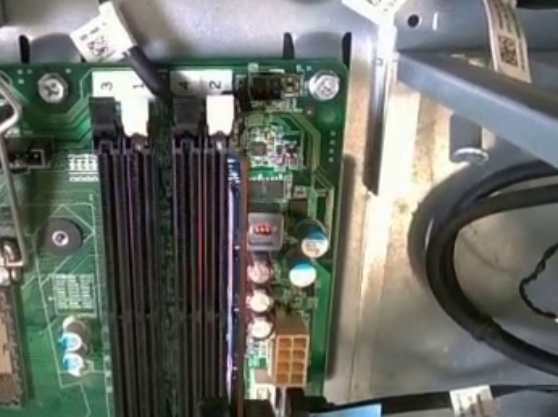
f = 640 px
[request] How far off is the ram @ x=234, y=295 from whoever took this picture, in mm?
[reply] 185 mm
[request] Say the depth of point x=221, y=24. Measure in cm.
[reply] 17.3 cm
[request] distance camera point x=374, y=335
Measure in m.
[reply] 0.221 m
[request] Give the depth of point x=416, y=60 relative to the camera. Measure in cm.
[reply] 16.2 cm
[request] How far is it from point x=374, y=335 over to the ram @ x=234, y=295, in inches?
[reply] 2.4 in
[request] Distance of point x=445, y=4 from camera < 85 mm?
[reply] No
